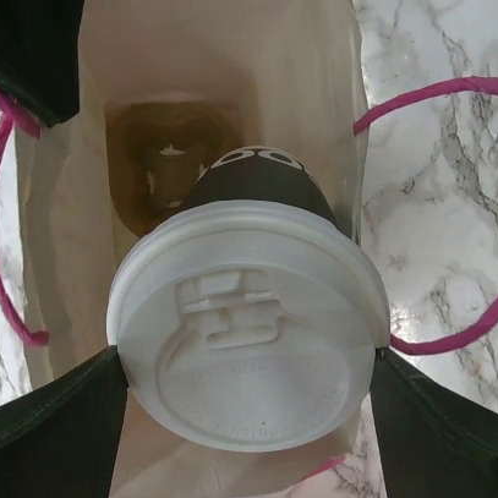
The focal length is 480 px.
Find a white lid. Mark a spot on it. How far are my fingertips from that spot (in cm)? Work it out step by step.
Where the fingertips would meet: at (250, 360), depth: about 14.9 cm
White lid: at (250, 317), depth: about 13.3 cm
Forward = object depth - fingertip depth = 13.3 - 14.9 = -1.6 cm
Right of the fingertips: about 0.1 cm
Down from the fingertips: about -1.4 cm
Total distance = sqrt(forward^2 + right^2 + down^2) = sqrt((-1.6)^2 + 0.1^2 + (-1.4)^2) = 2.1 cm
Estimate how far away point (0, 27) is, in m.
0.13
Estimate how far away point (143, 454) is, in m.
0.18
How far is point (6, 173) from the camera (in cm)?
53.4
